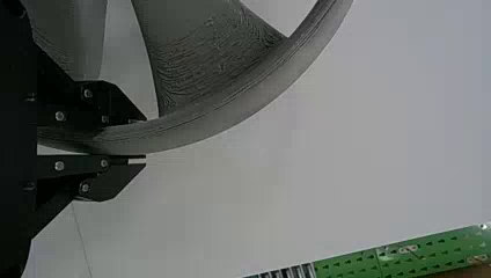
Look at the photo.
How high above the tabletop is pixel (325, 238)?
about 0.0 cm
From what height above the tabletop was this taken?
about 26.2 cm
